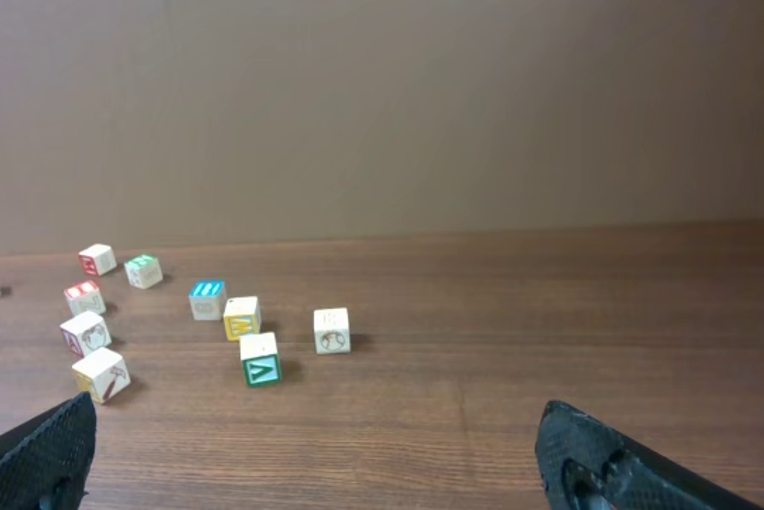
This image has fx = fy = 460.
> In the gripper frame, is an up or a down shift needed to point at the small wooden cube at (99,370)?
The gripper should go down.
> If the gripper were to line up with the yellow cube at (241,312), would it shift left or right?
Easy: left.
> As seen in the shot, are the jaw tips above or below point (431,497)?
The jaw tips appear above point (431,497) in the shot.
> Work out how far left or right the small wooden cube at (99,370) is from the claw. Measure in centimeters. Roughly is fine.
Probably 18cm left.
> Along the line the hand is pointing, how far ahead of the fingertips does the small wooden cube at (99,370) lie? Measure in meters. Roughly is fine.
I'd say 0.22m.
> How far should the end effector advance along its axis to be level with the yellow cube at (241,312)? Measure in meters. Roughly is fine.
0.29m from the fingertips.
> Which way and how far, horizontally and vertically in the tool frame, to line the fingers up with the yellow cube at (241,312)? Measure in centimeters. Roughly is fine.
Move the gripper 7cm left and 16cm down.
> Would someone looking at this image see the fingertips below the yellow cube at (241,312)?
Yes.
